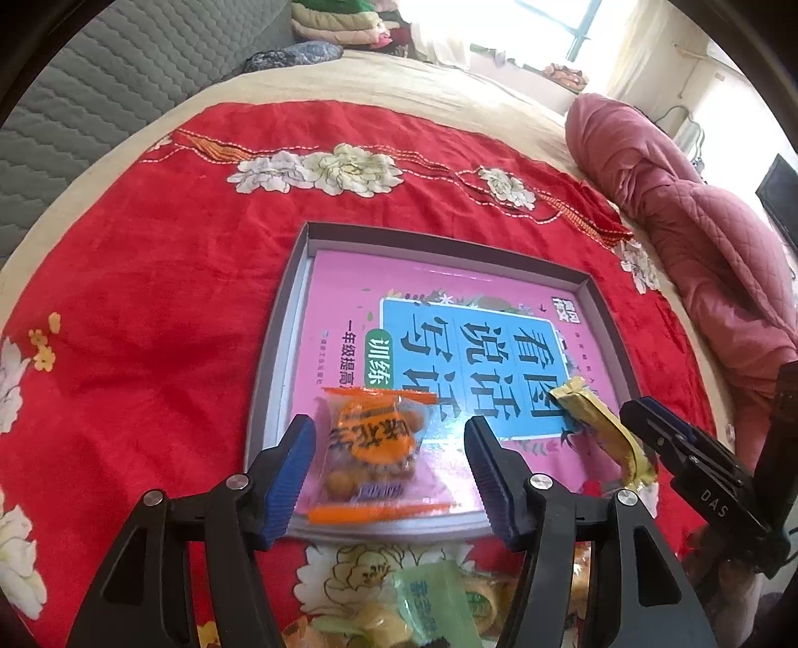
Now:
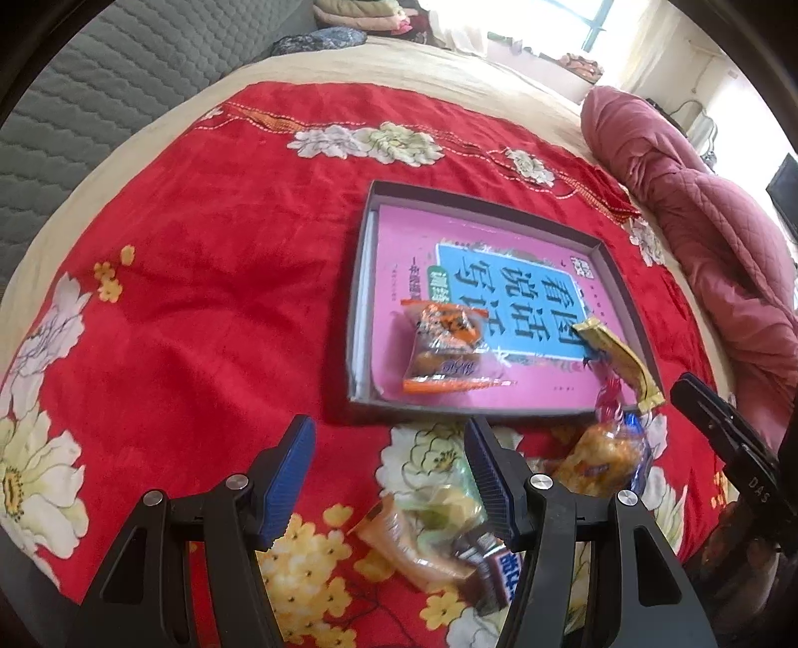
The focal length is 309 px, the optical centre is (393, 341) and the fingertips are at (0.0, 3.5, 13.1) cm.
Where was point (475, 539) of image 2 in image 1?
out of view
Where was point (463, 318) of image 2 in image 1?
[394, 420]
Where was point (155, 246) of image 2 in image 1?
[78, 313]
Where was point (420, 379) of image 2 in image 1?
[333, 504]
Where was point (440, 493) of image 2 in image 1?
[364, 615]
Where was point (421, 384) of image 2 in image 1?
[333, 510]
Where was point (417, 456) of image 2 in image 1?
[342, 572]
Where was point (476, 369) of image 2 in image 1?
[407, 488]
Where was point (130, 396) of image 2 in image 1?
[61, 479]
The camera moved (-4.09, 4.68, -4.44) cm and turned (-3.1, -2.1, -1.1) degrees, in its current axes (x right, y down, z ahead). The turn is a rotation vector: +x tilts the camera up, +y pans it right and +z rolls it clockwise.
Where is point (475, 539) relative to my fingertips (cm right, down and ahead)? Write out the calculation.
Match in image 1: out of view, so can't triangulate
Depth: about 14.0 cm
Right of the camera: about 4.5 cm
Down from the camera: about 10.9 cm
Offset = (right, down, depth) - fingertips = (4.5, 10.9, 14.0) - (0.0, 3.5, 13.1) = (4.5, 7.4, 0.9) cm
If I closed now, would that point be between the fingertips? no
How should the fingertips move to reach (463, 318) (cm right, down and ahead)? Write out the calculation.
Match in image 1: (394, 420)
Lens distortion: small
With the camera's turn undone = (394, 420) rotated by (3.1, 2.1, 1.1) degrees = (404, 403)
Disparity in y = 403 - 318 = 85 px
Pixels from centre = 403 - 341 = 62 px
Depth = (focal length * move down - pixels from centre * move ahead) / disparity = (309 * 4.68 - 62 * (-4.44)) / 85 = (1446.12 - (-275.28)) / 85 = 1721.4 / 85 = 20.3 cm
Right of the camera: about 4.7 cm
Down from the camera: about -1.6 cm
Offset = (right, down, depth) - fingertips = (4.7, -1.6, 20.3) - (0.0, 3.5, 13.1) = (4.7, -5.1, 7.2) cm
If I closed now, would that point be between the fingertips? no
